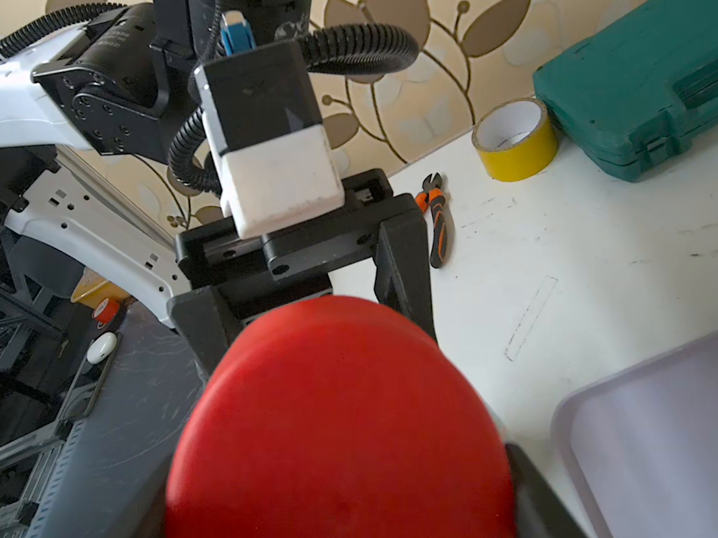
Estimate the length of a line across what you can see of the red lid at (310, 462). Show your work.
Real span ≈ 5.8 cm
Opposite edges: (173, 462), (507, 462)
Apparent span = 507 − 173 = 334 px
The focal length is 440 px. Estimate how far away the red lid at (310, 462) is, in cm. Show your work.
Depth = focal length × real span ÷ apparent span = 440 × 5.8 ÷ 334 = 7.6 cm
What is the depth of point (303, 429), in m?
0.07
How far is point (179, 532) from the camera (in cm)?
7.3
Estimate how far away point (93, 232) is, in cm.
44.4
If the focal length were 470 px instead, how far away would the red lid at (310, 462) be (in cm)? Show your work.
Depth = focal length × real span ÷ apparent span = 470 × 5.8 ÷ 334 = 8.2 cm
